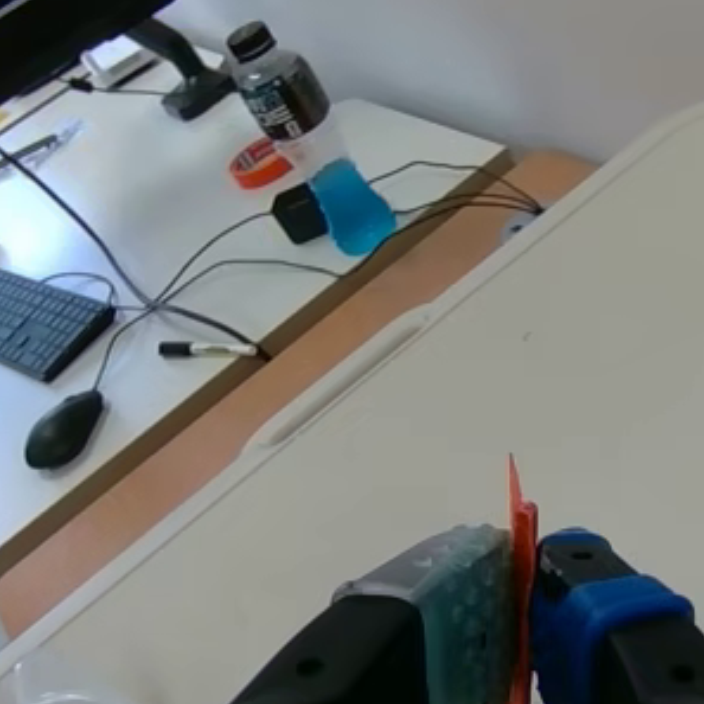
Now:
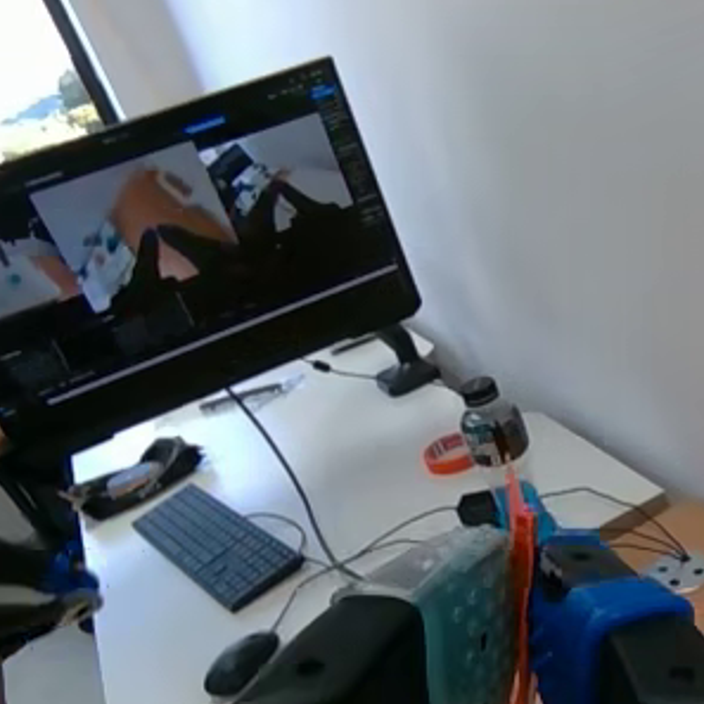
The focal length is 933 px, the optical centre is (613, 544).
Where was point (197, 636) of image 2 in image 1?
[10, 415]
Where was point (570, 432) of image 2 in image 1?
[393, 111]
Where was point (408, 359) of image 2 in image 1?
[194, 71]
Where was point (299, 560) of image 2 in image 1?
[110, 311]
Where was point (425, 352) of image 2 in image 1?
[211, 60]
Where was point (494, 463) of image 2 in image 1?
[294, 139]
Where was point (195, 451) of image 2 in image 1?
out of view
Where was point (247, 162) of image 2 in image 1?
out of view
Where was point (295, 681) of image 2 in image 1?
on the gripper
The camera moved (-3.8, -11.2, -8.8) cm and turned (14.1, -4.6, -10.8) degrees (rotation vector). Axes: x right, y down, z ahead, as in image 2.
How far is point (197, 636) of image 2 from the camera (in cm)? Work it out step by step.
Match in image 1: (10, 415)
Lens distortion: too large to triangulate
Depth ≈ 114.4 cm
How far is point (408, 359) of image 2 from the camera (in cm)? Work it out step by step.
Match in image 1: (194, 71)
Lens distortion: too large to triangulate
Depth ≈ 164.7 cm
